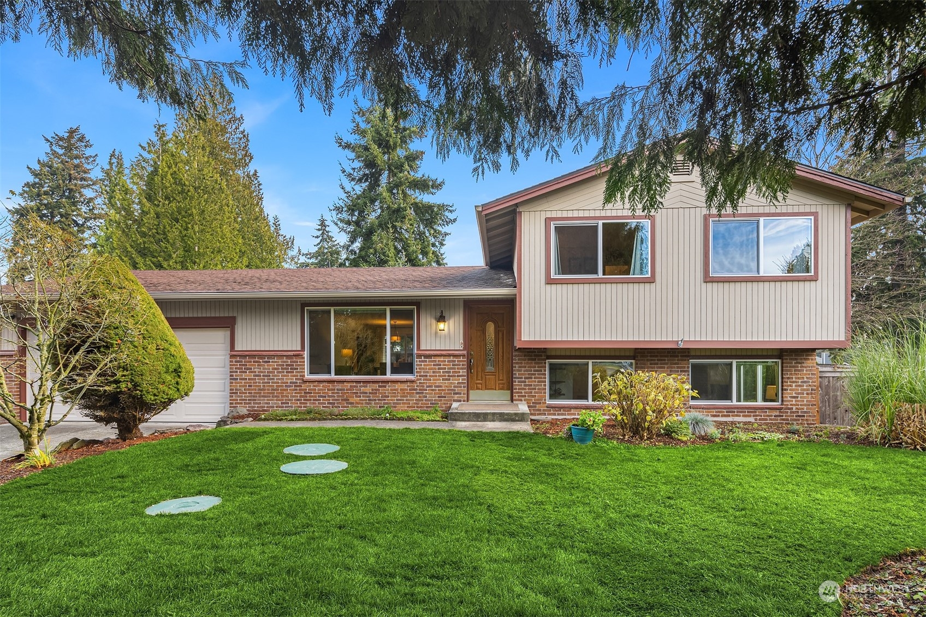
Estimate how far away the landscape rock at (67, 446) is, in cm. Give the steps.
Edge pixels: (52, 450), (80, 440)
Actual size ≈ 40.2 cm
Size in pixels = √((80 - 52)² + (450 - 440)²) = 30 px
Focal length ≈ 470 px
Distance from the camera = focal length · actual size / size in pixels = 470 · 40.2 / 30 = 629.8 cm
